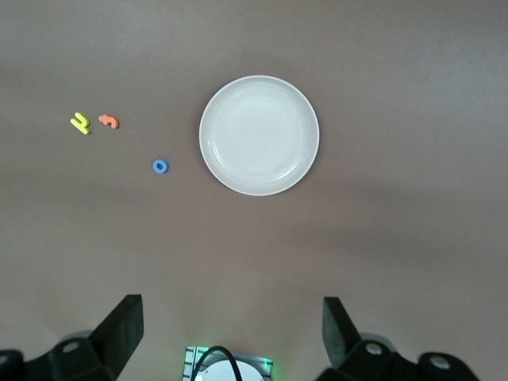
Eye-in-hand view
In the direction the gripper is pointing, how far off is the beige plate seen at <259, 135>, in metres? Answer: 0.380 metres
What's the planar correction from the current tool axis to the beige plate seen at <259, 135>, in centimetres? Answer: 2.0 centimetres to the right, then 11.3 centimetres up
